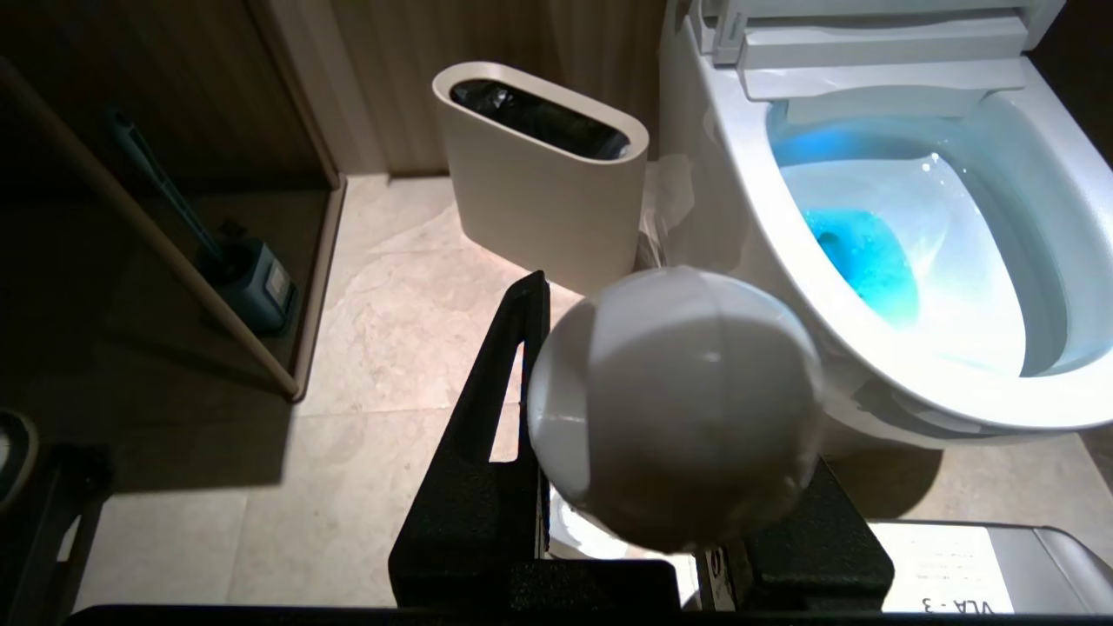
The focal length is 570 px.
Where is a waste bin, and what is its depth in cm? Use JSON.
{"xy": [546, 149], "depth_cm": 71.7}
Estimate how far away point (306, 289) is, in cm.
95.8
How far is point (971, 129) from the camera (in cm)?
65.6
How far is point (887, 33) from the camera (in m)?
0.61
